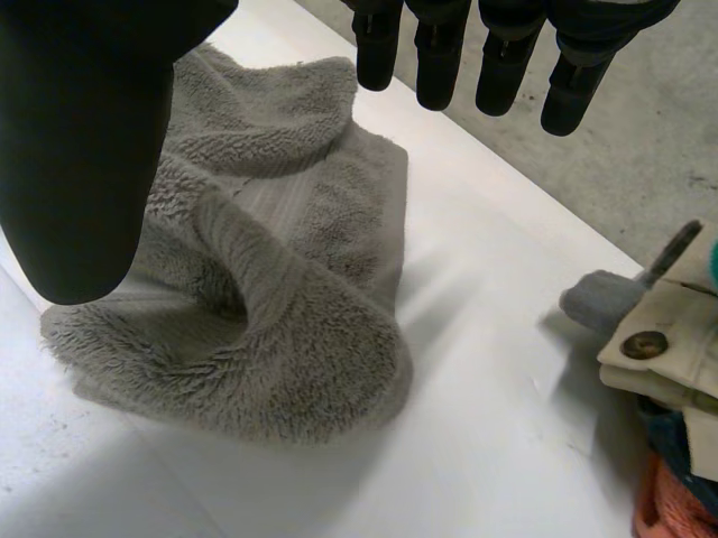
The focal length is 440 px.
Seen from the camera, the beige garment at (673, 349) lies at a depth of 7.5 in.
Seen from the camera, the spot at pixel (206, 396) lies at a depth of 5.6 in.
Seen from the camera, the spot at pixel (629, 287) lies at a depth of 10.1 in.
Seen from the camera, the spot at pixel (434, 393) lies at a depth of 8.2 in.
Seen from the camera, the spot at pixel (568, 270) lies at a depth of 14.8 in.
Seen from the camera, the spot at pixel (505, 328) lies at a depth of 10.7 in.
